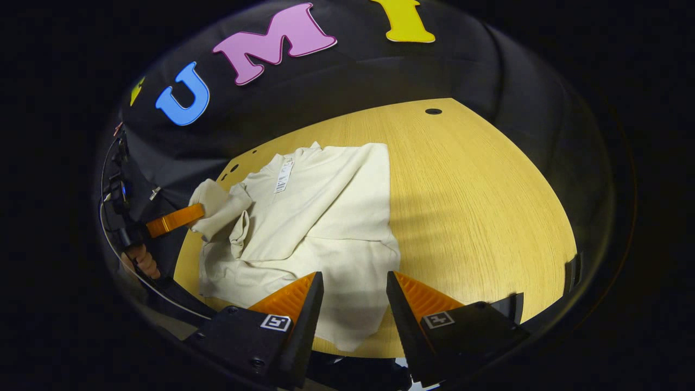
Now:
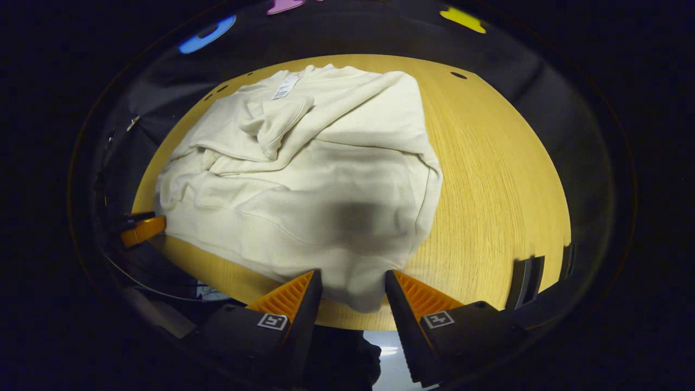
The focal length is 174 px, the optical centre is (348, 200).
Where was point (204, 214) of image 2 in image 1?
[243, 288]
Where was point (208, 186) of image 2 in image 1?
[242, 273]
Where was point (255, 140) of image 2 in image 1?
[266, 237]
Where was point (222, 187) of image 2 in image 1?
[252, 274]
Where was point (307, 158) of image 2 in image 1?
[304, 251]
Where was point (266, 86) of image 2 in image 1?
[268, 175]
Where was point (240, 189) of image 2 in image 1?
[264, 275]
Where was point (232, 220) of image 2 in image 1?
[262, 295]
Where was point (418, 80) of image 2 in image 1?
[389, 141]
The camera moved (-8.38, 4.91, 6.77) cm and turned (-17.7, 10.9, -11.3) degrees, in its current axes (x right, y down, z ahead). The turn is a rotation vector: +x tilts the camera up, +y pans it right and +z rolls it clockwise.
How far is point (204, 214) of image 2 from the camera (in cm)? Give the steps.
Match in image 1: (243, 288)
Lens distortion: too large to triangulate
Estimated depth ≈ 16.7 cm
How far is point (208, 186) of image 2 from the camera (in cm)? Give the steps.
Match in image 1: (242, 273)
Lens distortion: too large to triangulate
Estimated depth ≈ 17.2 cm
